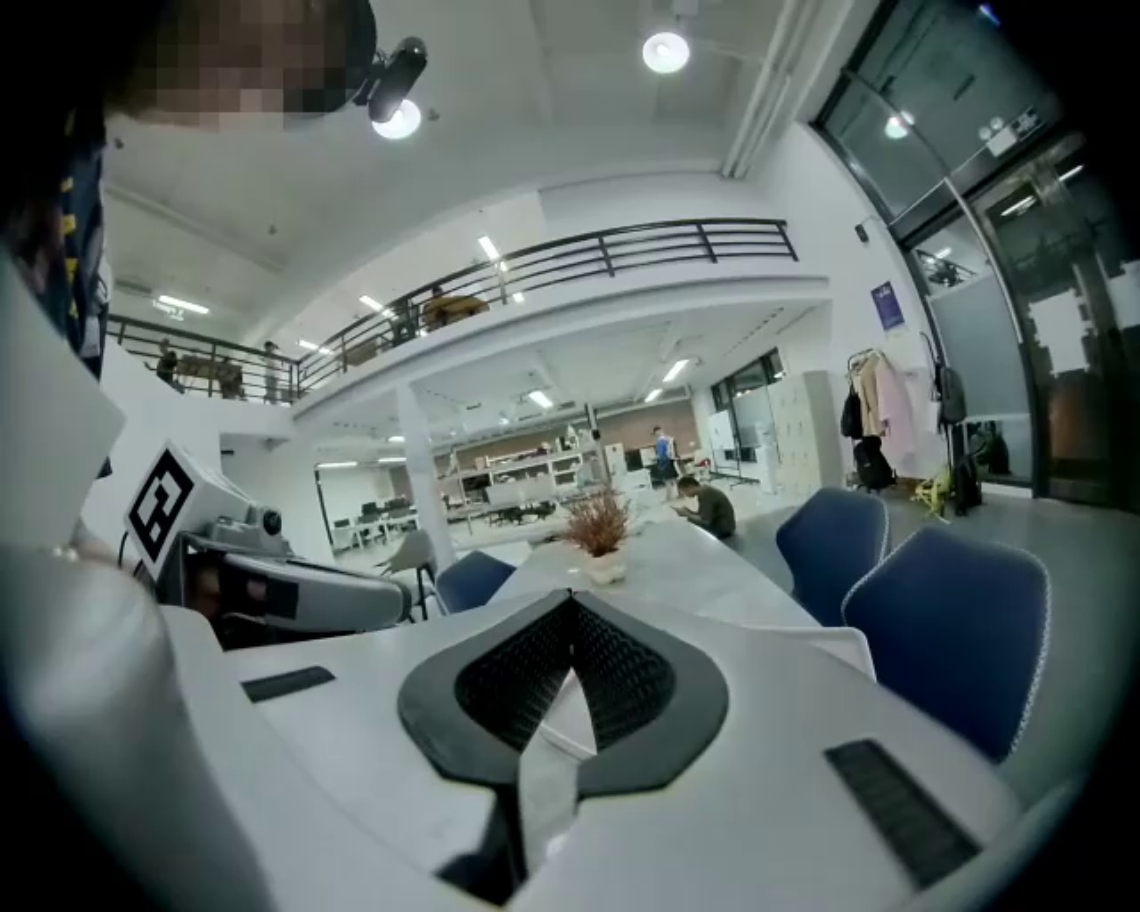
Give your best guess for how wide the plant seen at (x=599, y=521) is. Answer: Around 14.2 cm, I'd say.
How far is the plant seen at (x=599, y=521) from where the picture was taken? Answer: Depth: 64.1 cm.
